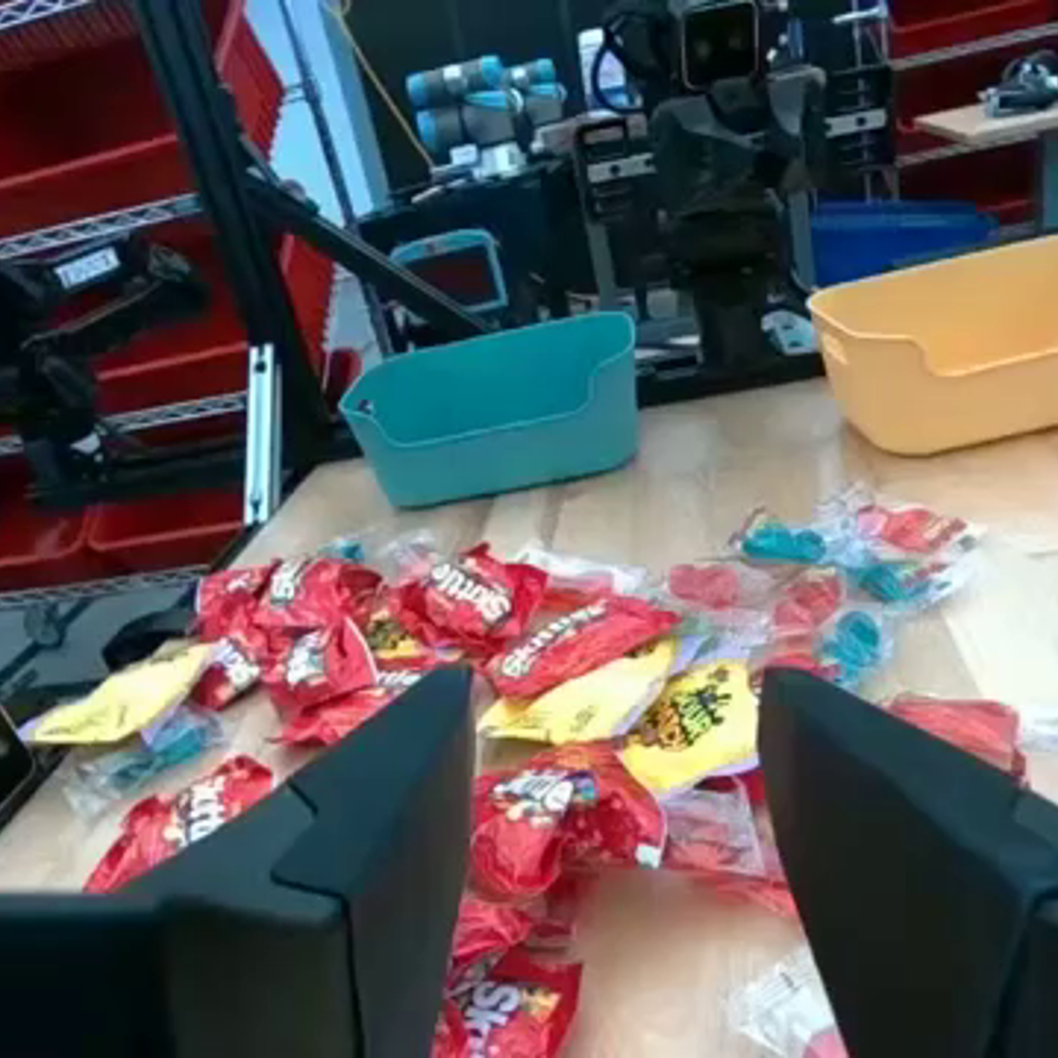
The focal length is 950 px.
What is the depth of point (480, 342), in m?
0.678
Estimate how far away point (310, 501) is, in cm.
72.8
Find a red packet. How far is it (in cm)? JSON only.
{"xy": [618, 621], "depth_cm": 42.8}
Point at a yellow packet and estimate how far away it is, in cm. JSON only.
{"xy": [148, 689], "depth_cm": 46.1}
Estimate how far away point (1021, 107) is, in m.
2.724
